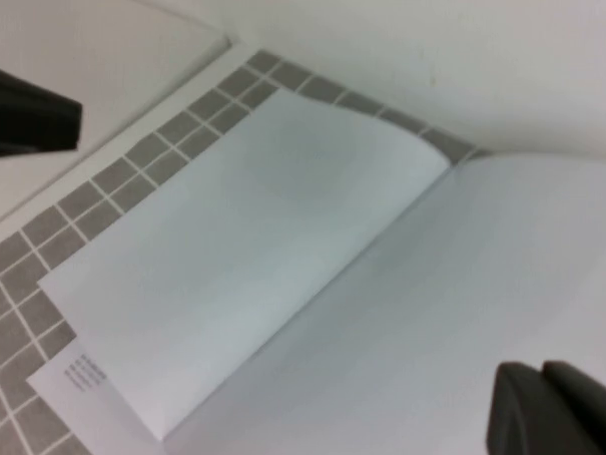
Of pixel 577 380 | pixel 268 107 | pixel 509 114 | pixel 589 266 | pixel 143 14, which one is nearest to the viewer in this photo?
pixel 577 380

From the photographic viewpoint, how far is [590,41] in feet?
1.144

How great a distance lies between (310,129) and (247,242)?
13.1cm

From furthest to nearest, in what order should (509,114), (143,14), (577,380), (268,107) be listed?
(143,14) > (268,107) > (509,114) > (577,380)

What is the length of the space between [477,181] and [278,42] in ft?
0.976

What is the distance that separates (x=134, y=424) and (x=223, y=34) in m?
0.469

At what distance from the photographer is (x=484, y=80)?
1.474 feet

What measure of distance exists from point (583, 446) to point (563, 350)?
267 mm

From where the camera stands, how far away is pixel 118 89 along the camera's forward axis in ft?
2.199

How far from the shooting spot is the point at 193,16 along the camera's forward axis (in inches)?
28.95

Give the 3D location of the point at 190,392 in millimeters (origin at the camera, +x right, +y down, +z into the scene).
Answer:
(-74, 109, 399)

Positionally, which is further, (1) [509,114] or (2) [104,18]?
(2) [104,18]

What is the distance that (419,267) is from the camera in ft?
1.350

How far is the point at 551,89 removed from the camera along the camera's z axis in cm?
40.2

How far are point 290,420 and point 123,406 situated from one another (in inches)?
5.01

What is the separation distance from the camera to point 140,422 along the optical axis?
402 mm

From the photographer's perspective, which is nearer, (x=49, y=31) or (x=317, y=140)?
(x=317, y=140)

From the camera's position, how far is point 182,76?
683mm

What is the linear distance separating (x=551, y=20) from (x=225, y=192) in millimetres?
278

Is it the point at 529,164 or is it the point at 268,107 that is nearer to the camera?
the point at 529,164

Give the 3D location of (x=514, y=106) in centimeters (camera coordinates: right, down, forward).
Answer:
(15.2, -8.7, 44.4)

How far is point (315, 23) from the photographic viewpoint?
583 mm

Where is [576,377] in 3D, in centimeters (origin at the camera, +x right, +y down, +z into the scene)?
(4.8, 2.6, 10.7)
